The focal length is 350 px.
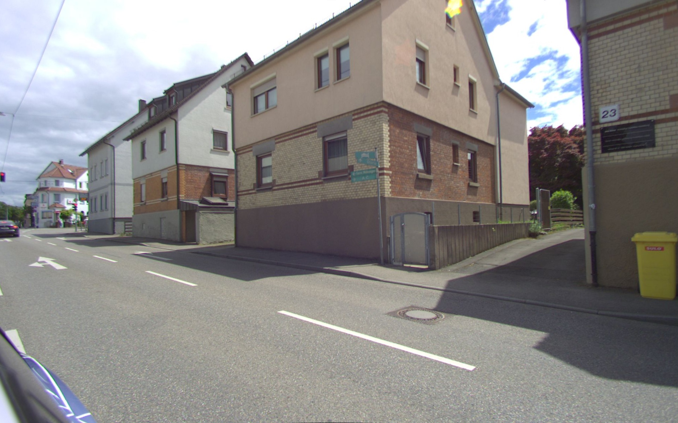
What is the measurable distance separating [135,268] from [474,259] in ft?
31.4

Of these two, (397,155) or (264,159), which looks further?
(264,159)

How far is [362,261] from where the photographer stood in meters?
10.3

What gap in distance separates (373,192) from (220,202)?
12.5 metres

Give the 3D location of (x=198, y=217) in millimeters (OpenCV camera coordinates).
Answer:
(-7287, 385, 19028)

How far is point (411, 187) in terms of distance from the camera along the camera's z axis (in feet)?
37.8

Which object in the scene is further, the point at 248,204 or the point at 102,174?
the point at 102,174

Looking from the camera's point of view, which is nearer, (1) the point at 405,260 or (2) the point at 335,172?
(1) the point at 405,260

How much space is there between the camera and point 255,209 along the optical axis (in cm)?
1509

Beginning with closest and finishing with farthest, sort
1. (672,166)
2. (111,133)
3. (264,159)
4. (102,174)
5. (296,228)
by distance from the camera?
1. (672,166)
2. (296,228)
3. (264,159)
4. (111,133)
5. (102,174)

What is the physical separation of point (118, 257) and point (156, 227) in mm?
10822

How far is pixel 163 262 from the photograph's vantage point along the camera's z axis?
11.3 m

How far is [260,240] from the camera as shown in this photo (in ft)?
48.9

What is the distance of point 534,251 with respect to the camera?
10629 mm

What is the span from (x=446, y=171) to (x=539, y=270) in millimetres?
5790

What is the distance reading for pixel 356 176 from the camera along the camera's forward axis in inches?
409

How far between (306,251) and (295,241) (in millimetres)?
738

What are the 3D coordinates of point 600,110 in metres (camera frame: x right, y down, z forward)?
(5.21, -1.89, 6.87)

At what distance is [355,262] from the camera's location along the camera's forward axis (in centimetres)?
1011

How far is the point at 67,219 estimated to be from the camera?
70.0m

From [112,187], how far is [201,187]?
14.4 metres

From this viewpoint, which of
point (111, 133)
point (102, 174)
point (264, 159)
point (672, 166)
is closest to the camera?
point (672, 166)

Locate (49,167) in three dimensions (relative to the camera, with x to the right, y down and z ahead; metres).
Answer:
(-60.46, -8.91, 74.98)
